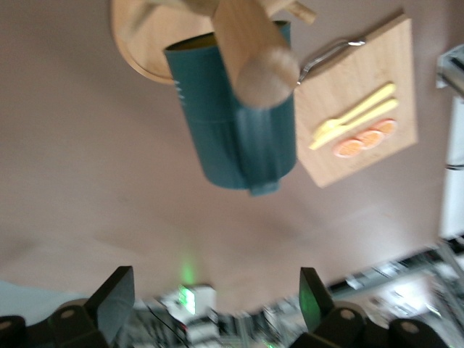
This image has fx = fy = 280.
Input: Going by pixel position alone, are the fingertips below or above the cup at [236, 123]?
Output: In the shot, the fingertips are below the cup at [236, 123].
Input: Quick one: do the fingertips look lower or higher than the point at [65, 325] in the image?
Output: In the image, the fingertips appear higher than the point at [65, 325].
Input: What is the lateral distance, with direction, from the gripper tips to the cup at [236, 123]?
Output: Approximately 0.012 meters to the right.
